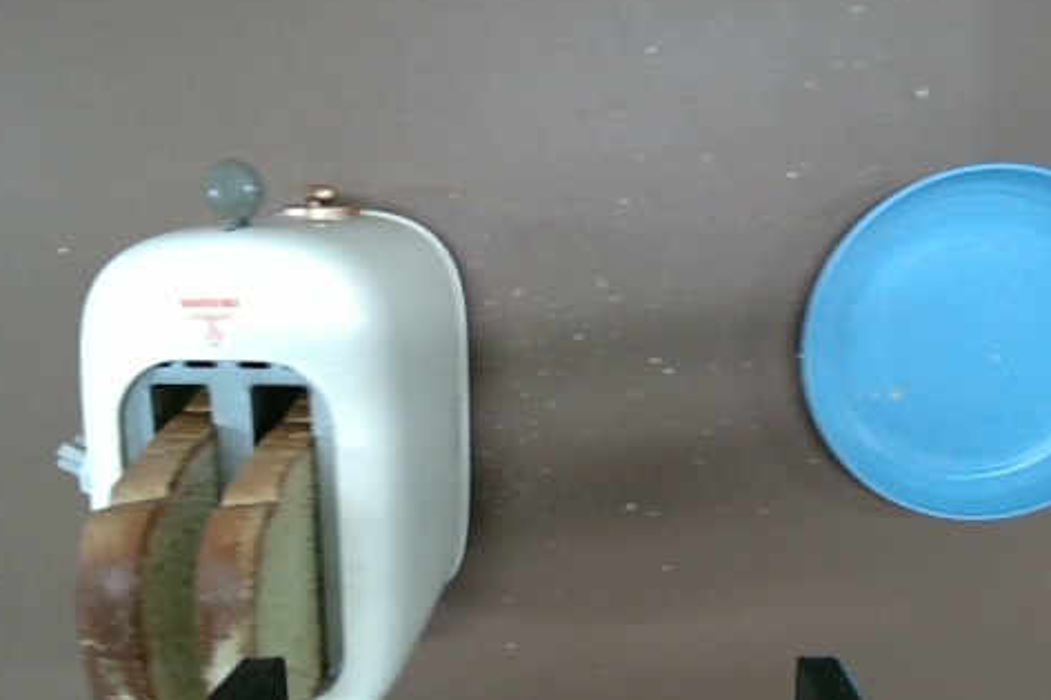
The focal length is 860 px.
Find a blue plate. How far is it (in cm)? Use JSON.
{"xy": [987, 327], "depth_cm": 48.2}
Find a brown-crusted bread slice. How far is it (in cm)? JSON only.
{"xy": [138, 541], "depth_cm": 28.8}
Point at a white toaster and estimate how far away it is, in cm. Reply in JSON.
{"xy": [332, 301], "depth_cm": 33.7}
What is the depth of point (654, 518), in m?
0.518
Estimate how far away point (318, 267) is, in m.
0.338
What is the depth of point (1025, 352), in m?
0.483
